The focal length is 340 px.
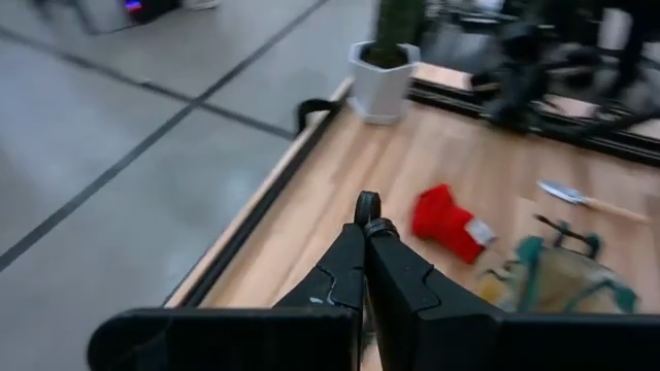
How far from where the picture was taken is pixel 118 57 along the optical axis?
100.77 inches

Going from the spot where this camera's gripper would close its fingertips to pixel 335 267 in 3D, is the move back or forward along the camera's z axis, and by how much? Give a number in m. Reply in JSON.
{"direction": "back", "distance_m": 0.035}

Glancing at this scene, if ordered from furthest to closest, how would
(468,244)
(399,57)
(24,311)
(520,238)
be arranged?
(24,311) > (399,57) > (520,238) > (468,244)

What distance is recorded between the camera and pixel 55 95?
2229 mm

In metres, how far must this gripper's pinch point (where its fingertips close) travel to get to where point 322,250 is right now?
0.45

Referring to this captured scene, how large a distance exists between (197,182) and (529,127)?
1.52m

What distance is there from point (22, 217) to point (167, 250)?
0.78 meters

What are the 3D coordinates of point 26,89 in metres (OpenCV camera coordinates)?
(-2.095, -0.681, 2.264)

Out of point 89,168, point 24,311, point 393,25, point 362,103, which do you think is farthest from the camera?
point 89,168

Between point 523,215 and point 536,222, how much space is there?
0.02 metres

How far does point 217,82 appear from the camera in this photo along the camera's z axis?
2366 millimetres

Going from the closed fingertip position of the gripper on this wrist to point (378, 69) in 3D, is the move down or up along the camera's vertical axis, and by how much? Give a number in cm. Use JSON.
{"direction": "up", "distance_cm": 25.3}

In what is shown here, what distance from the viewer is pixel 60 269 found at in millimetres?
1416

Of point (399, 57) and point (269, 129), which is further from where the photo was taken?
point (269, 129)

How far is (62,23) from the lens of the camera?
2890mm

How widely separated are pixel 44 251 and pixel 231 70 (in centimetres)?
162.3

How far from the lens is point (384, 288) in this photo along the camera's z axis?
7.7 centimetres

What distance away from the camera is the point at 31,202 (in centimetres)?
165.2

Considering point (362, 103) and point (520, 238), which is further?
point (362, 103)

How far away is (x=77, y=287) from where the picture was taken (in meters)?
1.36

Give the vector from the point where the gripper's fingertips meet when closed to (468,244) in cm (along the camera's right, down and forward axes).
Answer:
(20.0, 6.8, 40.2)

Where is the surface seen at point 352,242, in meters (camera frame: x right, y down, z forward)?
(0.005, 0.015, 0.090)

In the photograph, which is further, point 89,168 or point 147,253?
point 89,168

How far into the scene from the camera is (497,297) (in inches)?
15.30

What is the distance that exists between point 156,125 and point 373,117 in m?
1.77

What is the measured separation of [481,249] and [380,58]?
0.42 m

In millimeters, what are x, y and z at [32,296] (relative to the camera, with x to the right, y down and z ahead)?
(-1213, 437, 1338)
